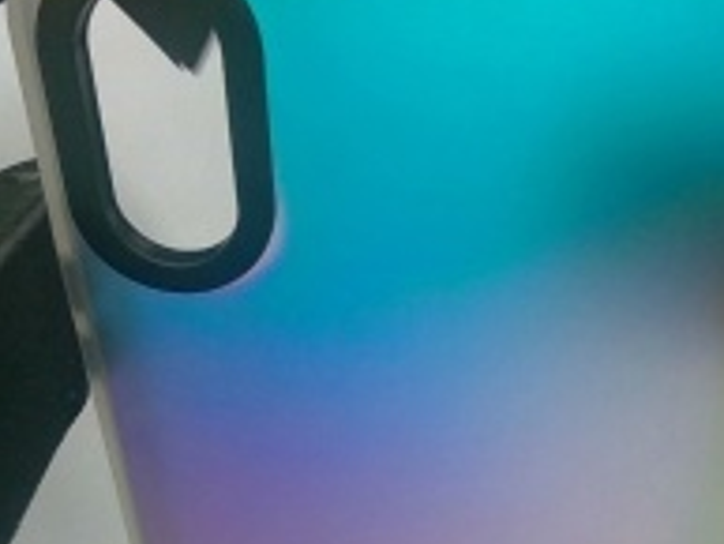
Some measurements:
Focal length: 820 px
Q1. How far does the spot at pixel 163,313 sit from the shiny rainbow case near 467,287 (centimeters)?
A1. About 2.8 cm, straight-line.

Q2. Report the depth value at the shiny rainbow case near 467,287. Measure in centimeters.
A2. Roughly 7.5 cm from the viewpoint.

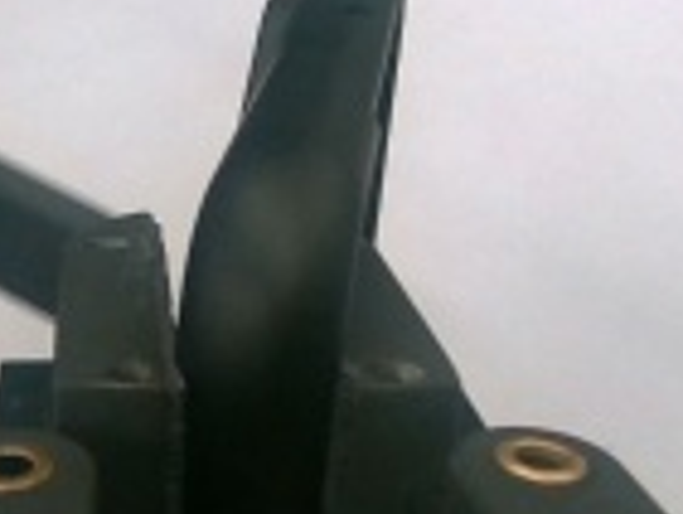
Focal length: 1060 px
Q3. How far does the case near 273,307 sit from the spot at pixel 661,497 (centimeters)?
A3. About 19.2 cm, straight-line.

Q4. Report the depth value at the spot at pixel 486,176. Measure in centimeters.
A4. Roughly 33.1 cm from the viewpoint.

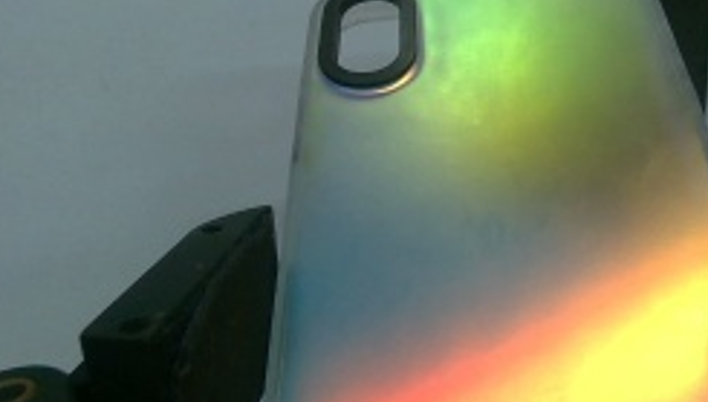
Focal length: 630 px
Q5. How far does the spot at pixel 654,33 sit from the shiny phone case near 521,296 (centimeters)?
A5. About 6.0 cm, straight-line.

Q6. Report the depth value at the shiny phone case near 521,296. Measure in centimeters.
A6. Roughly 8.0 cm from the viewpoint.

